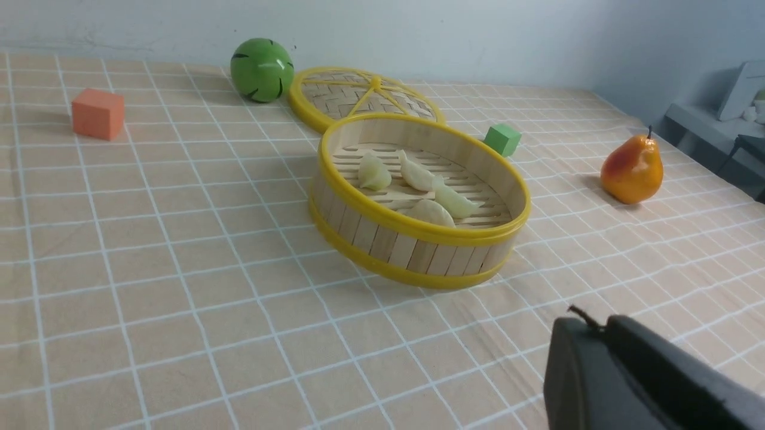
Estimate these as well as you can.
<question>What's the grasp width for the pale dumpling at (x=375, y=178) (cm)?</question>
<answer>3.4cm</answer>
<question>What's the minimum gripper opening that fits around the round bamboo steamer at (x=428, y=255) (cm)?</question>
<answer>20.3cm</answer>
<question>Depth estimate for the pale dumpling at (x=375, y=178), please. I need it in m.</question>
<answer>0.544m</answer>
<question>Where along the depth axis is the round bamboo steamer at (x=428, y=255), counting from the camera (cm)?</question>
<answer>47.9cm</answer>
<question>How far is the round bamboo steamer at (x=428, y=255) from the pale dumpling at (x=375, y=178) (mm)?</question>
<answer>110mm</answer>
